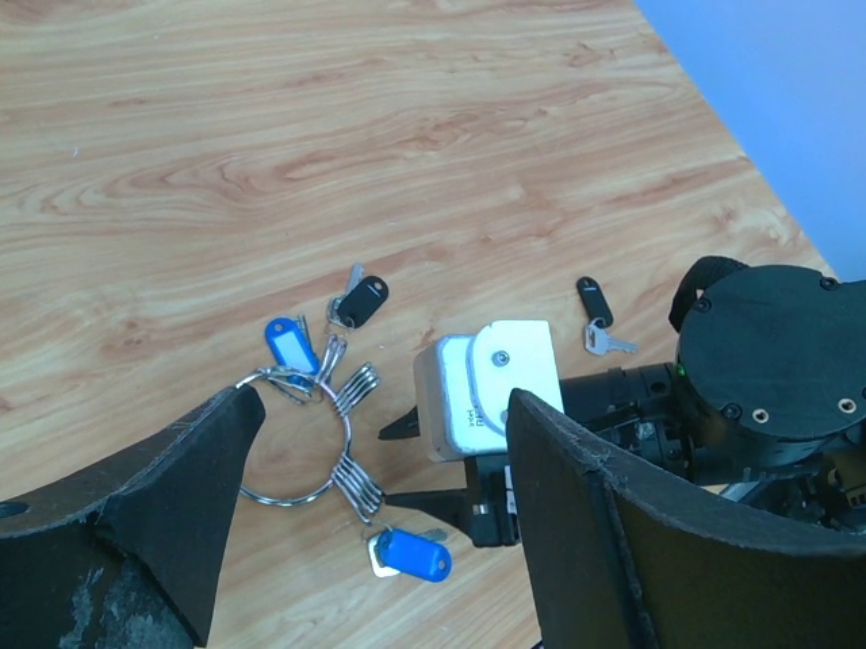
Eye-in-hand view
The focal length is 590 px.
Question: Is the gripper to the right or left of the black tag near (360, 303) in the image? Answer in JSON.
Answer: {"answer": "right"}

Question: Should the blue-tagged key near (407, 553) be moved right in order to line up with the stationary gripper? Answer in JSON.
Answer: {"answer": false}

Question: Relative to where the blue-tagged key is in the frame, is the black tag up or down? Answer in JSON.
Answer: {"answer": "up"}

